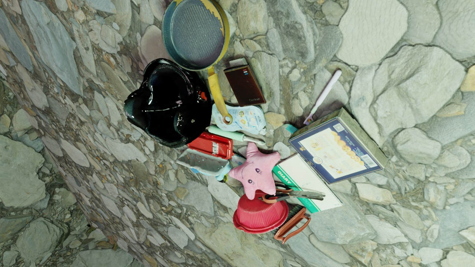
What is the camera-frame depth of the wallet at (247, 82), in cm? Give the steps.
Edges: (235, 66), (253, 105)
True size parallel to the image plane ≈ 11.9 cm
Size in pixels = √((253 - 235)² + (105 - 66)²) = 43 px
Focal length ≈ 340 px
Depth = focal length × true size / size in pixels = 340 × 11.9 / 43 = 94.1 cm
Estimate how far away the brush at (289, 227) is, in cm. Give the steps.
Edges: (274, 238), (306, 210)
True size parallel to the image plane ≈ 14.1 cm
Size in pixels = √((306 - 274)² + (238 - 210)²) = 43 px
Depth = focal length × true size / size in pixels = 340 × 14.1 / 43 = 111.5 cm
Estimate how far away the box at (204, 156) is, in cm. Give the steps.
Edges: (187, 144), (228, 161)
True size parallel to the image plane ≈ 15.9 cm
Size in pixels = √((228 - 187)² + (161 - 144)²) = 44 px
Depth = focal length × true size / size in pixels = 340 × 15.9 / 44 = 122.9 cm
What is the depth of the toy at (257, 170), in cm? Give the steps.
Edges: (252, 142), (252, 199)
True size parallel to the image plane ≈ 18.7 cm
Size in pixels = 199 - 142 = 57 px
Depth = focal length × true size / size in pixels = 340 × 18.7 / 57 = 111.5 cm
